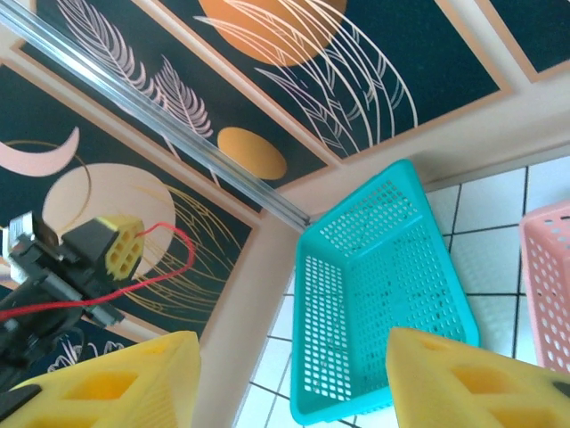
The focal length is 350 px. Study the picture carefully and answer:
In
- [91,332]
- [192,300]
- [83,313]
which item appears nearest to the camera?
[83,313]

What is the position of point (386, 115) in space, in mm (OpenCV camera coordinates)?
(165, -167, 572)

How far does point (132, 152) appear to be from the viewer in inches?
30.35

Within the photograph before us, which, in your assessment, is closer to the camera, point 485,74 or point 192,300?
point 485,74

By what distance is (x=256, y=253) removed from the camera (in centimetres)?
90.0

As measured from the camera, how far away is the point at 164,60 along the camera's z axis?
2.138 feet

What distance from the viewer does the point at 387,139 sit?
615 mm

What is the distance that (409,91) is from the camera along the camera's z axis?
51.7 centimetres

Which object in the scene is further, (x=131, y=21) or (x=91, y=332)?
(x=91, y=332)

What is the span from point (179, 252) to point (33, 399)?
0.759 m

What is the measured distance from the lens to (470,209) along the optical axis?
1.766 ft

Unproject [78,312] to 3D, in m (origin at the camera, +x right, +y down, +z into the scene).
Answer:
(-0.179, 0.082, 0.303)

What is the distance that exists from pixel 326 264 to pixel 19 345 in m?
0.488

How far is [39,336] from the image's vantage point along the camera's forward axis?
28.8cm

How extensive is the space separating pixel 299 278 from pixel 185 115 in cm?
44.8

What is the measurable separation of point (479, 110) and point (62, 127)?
29.69 inches

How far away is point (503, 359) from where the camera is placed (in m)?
0.070

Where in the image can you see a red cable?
(191,248)
